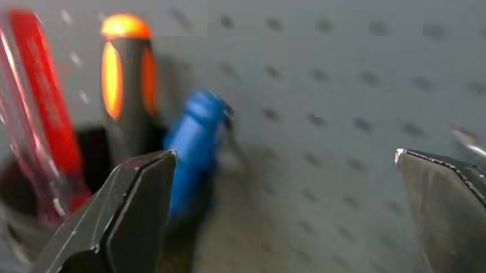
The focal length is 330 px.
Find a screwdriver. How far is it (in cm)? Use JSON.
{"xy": [129, 88], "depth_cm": 16.6}
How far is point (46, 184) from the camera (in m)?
0.161
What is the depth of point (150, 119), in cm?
17.4
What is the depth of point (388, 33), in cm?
16.6
